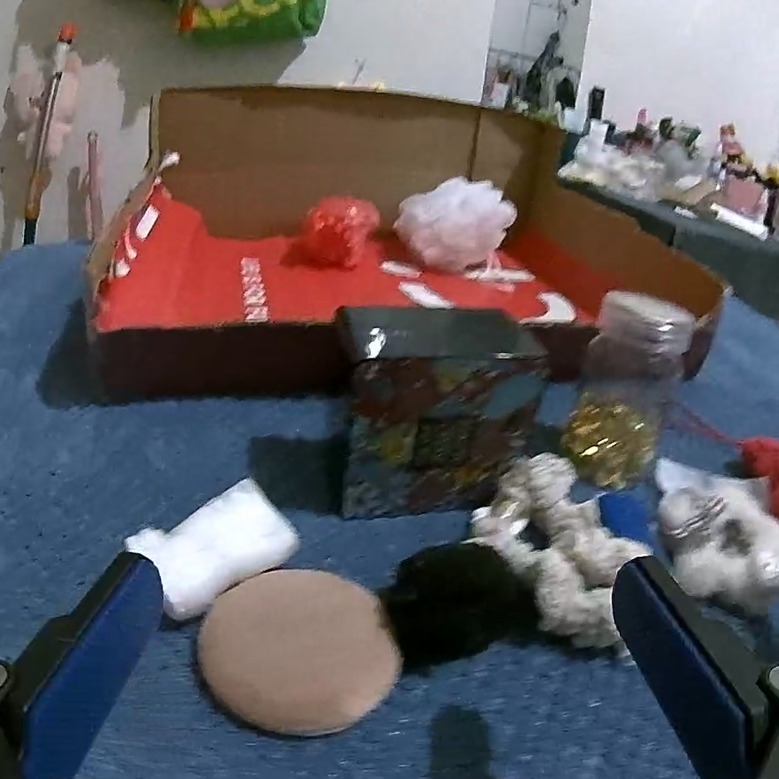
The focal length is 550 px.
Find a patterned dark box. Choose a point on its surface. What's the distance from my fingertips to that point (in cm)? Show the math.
Where the fingertips would meet: at (382, 546), depth ≈ 13.1 cm
Patterned dark box: at (445, 387), depth ≈ 17.2 cm
Ahead = object depth - fingertip depth = 17.2 - 13.1 = 4.1 cm
Right of the fingertips ≈ 1.9 cm
Down from the fingertips ≈ -4.0 cm
Total distance = √(ahead² + right² + down²) = √(4.1² + 1.9² + (-4.0)²) = 6.0 cm
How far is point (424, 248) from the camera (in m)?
0.419
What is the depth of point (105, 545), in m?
0.162
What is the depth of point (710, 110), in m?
1.400
